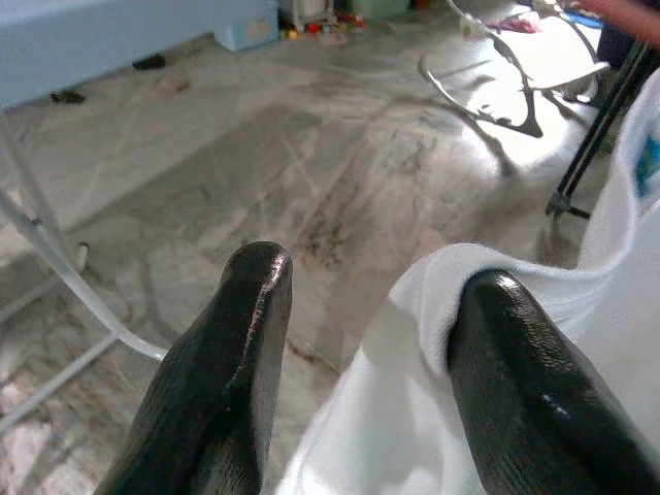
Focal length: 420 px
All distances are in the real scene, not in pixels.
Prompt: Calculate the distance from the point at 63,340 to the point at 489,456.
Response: The direct distance between the point at 63,340 and the point at 489,456 works out to 105.8 cm.

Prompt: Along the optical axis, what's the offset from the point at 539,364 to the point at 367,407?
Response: From the viewpoint, the point at 367,407 is farther than the point at 539,364 by approximately 5.1 cm.

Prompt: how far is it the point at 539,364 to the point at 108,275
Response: Going straight from the point at 539,364 to the point at 108,275 covers 112.1 cm.

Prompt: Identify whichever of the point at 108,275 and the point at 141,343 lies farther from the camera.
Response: Seen from the camera, of the point at 108,275 and the point at 141,343 the further one is the point at 108,275.

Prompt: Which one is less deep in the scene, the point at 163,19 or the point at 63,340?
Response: The point at 163,19 and the point at 63,340 differ in depth, and the closer of them is the point at 163,19.

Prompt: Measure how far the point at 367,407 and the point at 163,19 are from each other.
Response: The estimated distance from the point at 163,19 to the point at 367,407 is 29.9 cm.

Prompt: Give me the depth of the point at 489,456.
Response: Relative to the camera, the point at 489,456 sits at a depth of 7.0 cm.

